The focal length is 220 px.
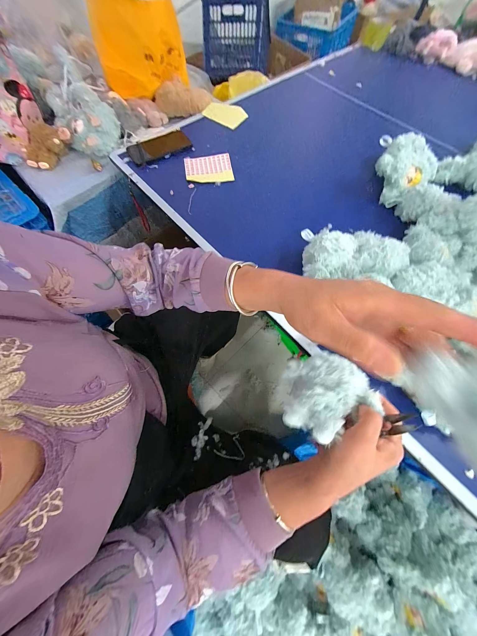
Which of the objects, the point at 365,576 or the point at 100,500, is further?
the point at 365,576

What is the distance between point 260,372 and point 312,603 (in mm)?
607

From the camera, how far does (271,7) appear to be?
56.90 inches

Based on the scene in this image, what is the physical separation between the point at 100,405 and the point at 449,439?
491mm

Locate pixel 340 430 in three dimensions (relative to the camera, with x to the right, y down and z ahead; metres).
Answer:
(0.123, 0.135, 0.260)

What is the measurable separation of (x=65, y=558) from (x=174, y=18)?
988 mm

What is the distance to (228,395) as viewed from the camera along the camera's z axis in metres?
0.87

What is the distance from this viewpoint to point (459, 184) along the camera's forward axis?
1.745 ft

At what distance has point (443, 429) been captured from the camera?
0.31 metres

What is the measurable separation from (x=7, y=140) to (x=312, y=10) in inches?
78.06

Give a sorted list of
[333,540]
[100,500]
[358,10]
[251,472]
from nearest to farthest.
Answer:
[100,500], [251,472], [333,540], [358,10]

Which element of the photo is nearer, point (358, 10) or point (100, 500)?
point (100, 500)

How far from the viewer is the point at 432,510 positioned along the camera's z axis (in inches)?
26.17

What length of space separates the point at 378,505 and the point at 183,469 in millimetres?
647

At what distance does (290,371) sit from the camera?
1.077ft

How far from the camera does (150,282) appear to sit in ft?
0.99

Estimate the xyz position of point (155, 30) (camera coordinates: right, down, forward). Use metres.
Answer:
(-0.195, -0.677, 0.509)

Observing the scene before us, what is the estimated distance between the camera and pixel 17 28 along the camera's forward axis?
22.20 inches

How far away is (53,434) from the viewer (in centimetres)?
19.9

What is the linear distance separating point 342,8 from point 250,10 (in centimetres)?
95.9

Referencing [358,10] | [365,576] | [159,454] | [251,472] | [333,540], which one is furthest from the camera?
[358,10]

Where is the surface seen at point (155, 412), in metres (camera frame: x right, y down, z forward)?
(-0.156, 0.176, 0.405)

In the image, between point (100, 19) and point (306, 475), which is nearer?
point (306, 475)
